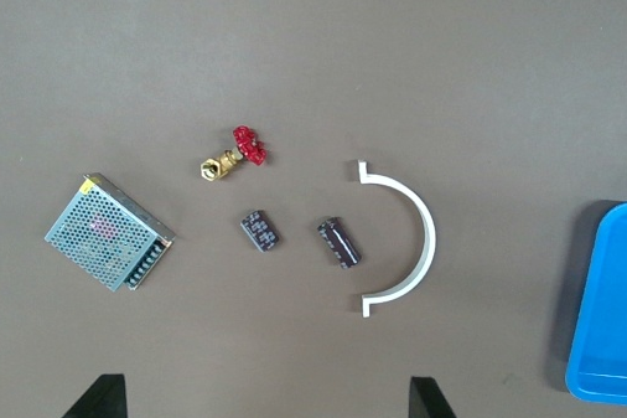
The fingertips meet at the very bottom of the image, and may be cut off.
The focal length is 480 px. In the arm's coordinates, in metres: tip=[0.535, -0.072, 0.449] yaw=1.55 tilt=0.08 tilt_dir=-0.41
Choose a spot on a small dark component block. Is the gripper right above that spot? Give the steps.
Small dark component block: at (331, 228)
Going straight down, the gripper lands at: (300, 210)
Gap right in the picture ≈ 0.037 m
Gap up in the picture ≈ -0.019 m
Picture right, in the arm's axes = (cos(yaw), sin(yaw)) = (cos(1.55), sin(1.55)) = (0.021, 1.000)
Picture up, in the arm's axes = (-sin(yaw), cos(yaw)) = (-1.000, 0.021)
Move = gap right * picture right + gap up * picture up = 0.037 * (0.021, 1.000) + (-0.019) * (-1.000, 0.021) = (0.020, 0.037) m
Target = tip + move = (0.535, -0.072) + (0.020, 0.037) = (0.555, -0.035) m
Length of the move = sqrt(0.020^2 + 0.037^2) = 0.042 m
Lined up (within 0.02 m)? 0.042 >= 0.02, so no
